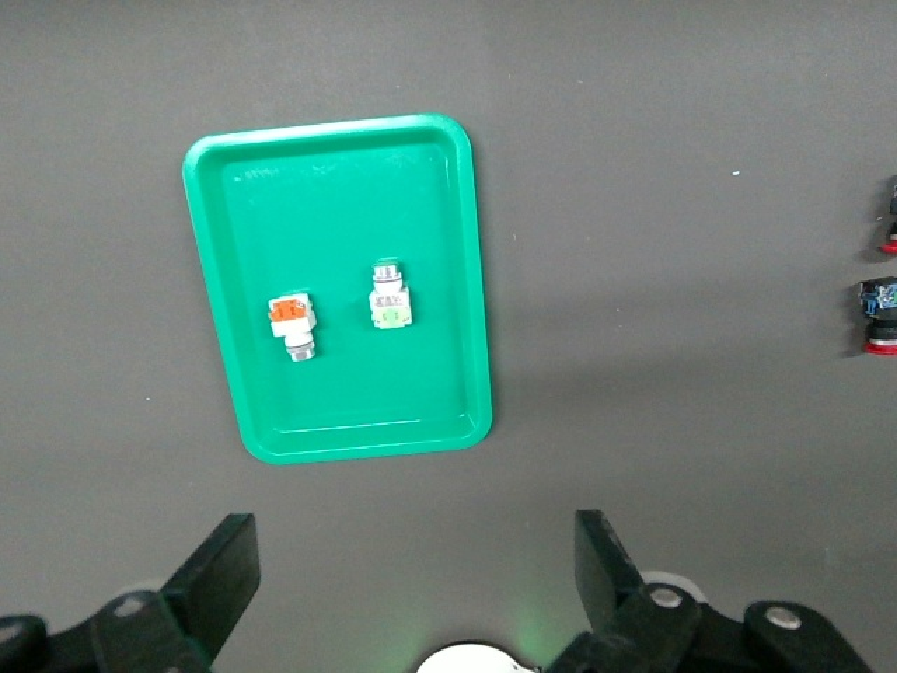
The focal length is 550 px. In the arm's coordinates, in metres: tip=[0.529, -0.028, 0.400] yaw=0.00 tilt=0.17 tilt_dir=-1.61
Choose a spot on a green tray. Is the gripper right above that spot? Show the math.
Green tray: pixel (338, 195)
Going straight down, the gripper lands at: (444, 301)
Error right in the image ≈ -0.099 m
Error up in the image ≈ 0.106 m
Image right, in the arm's axes = (cos(yaw), sin(yaw)) = (cos(0.00), sin(0.00)) = (1.000, 0.000)
Image up, in the arm's axes = (-sin(yaw), cos(yaw)) = (0.000, 1.000)
Move = error right · image right + error up · image up = -0.099 · (1.000, 0.000) + 0.106 · (0.000, 1.000) = (-0.099, 0.106) m
New position = tip + move = (0.529, -0.028) + (-0.099, 0.106) = (0.430, 0.078) m
Length of the move = √((-0.099)² + 0.106²) = 0.145 m
Lined up (within 0.02 m)? 0.145 ≥ 0.02, so no
